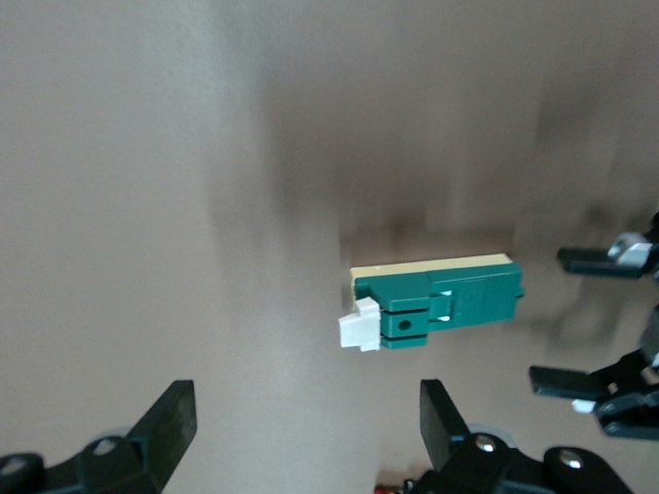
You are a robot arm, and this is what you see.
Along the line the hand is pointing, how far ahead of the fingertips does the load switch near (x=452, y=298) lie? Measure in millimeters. 115 mm
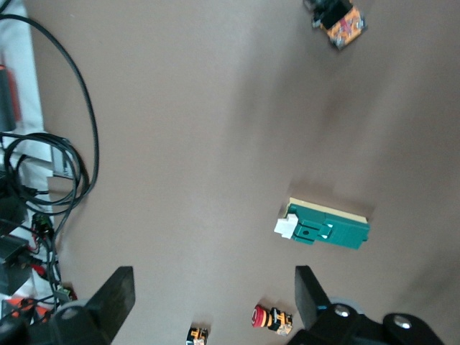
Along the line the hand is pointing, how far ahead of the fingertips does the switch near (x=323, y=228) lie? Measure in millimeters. 232 mm
